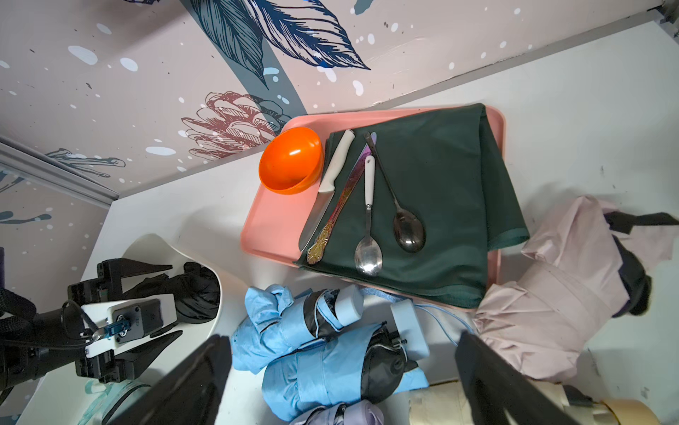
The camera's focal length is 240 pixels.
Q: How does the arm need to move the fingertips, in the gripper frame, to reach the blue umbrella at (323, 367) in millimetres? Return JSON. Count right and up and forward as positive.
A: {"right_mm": -19, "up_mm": -158, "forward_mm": 90}
